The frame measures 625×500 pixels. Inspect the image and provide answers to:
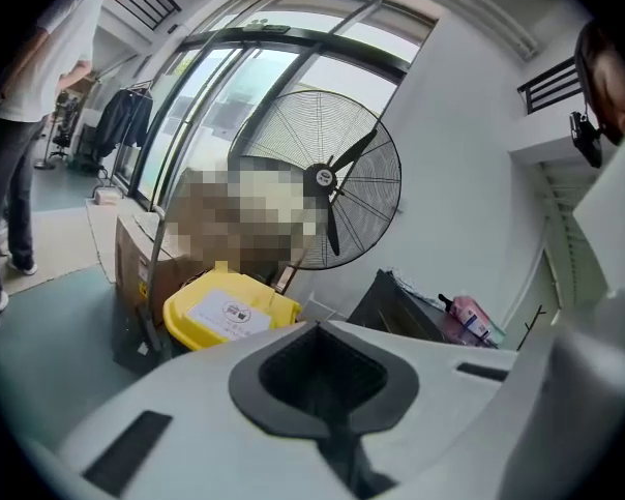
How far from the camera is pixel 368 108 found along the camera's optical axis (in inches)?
41.38

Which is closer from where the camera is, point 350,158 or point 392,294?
point 392,294

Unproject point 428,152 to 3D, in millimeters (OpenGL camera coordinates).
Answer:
(773, 651, -786)

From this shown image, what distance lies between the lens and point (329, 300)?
41.01 inches

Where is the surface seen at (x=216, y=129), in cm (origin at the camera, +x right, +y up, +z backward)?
(-96.7, 119.5, -119.0)

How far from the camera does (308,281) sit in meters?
1.025

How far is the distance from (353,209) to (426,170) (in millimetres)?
666

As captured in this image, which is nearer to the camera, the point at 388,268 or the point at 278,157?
the point at 278,157

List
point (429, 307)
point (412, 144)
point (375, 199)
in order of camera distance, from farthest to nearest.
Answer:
point (412, 144) > point (375, 199) > point (429, 307)

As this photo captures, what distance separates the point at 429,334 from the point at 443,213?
37.59 inches

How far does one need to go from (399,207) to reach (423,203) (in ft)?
0.580

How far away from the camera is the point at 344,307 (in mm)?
1042

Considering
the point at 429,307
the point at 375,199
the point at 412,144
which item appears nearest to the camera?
the point at 429,307

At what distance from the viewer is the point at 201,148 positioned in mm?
1249

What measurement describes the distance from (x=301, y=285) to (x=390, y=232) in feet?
2.226

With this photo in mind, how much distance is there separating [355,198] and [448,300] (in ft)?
2.256

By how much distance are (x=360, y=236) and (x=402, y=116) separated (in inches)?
35.81

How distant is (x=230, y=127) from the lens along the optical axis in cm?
117.5

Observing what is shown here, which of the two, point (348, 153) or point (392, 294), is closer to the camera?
point (392, 294)

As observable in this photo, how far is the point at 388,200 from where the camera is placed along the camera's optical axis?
2.217 feet

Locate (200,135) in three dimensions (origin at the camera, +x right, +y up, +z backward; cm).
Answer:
(-119.2, 120.2, -121.5)

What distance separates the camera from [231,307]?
42.6 centimetres

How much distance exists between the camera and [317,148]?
1.861 feet
